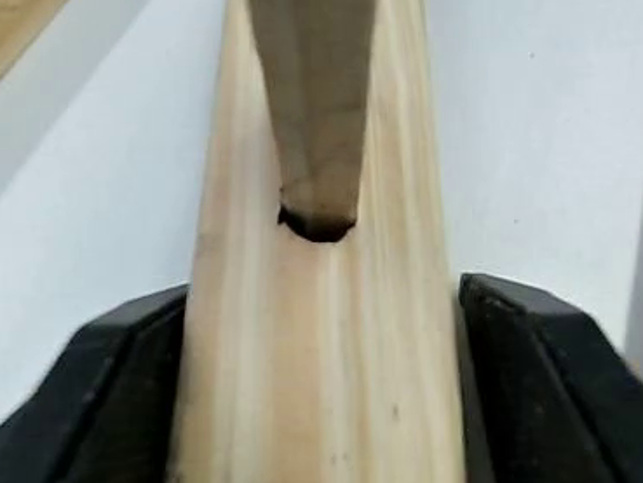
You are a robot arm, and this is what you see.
### Let me know the depth of the leg at [316, 349].
~7.6 cm.

### Let me know the depth of the spot at [335, 419].
~7.2 cm.

### Let me know the depth of the spot at [344, 469].
~7.0 cm.

